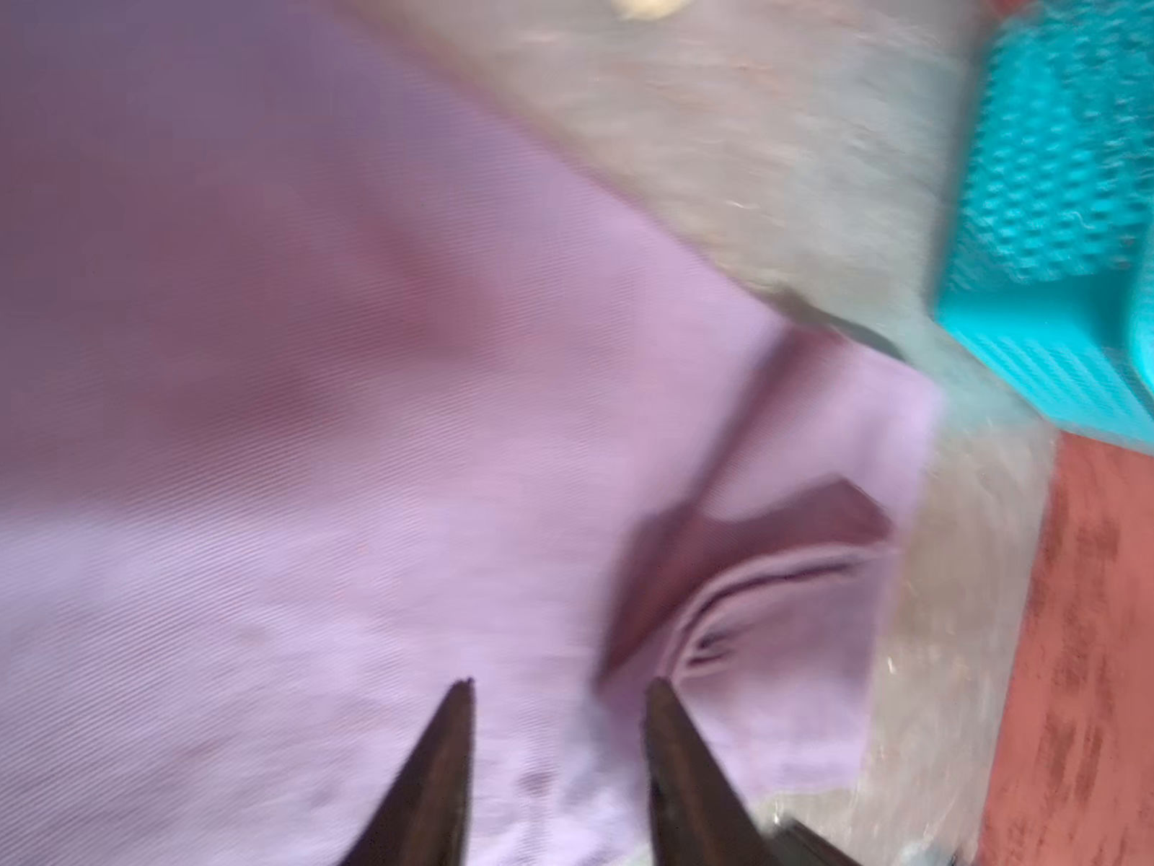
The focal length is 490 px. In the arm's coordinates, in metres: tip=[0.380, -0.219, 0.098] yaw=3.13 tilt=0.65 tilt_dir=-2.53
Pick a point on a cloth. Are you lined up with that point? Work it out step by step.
Cloth: at (307, 392)
Where the gripper would land if lowered vertically: (427, 571)
Error right in the image ≈ -0.033 m
Error up in the image ≈ 0.057 m
Image right, in the arm's axes = (cos(yaw), sin(yaw)) = (cos(3.13), sin(3.13)) = (-1.000, 0.012)
Image up, in the arm's axes = (-sin(yaw), cos(yaw)) = (-0.012, -1.000)
Move = error right × image right + error up × image up = -0.033 × (-1.000, 0.012) + 0.057 × (-0.012, -1.000) = (0.032, -0.057) m
New position = tip + move = (0.380, -0.219) + (0.032, -0.057) = (0.412, -0.276) m
Length of the move = √(0.032² + (-0.057)²) = 0.065 m
Lined up (within 0.02 m)? 0.065 ≥ 0.02, so no
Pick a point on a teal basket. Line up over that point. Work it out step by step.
Teal basket: at (1100, 275)
Where the gripper would land if lowered vertically: (427, 571)
Error right in the image ≈ 0.315 m
Error up in the image ≈ 0.108 m
Image right, in the arm's axes = (cos(yaw), sin(yaw)) = (cos(3.13), sin(3.13)) = (-1.000, 0.012)
Image up, in the arm's axes = (-sin(yaw), cos(yaw)) = (-0.012, -1.000)
Move = error right × image right + error up × image up = 0.315 × (-1.000, 0.012) + 0.108 × (-0.012, -1.000) = (-0.316, -0.104) m
New position = tip + move = (0.380, -0.219) + (-0.316, -0.104) = (0.064, -0.323) m
Length of the move = √((-0.316)² + (-0.104)²) = 0.333 m
Lined up before the move (within 0.02 m)? 0.333 ≥ 0.02, so no
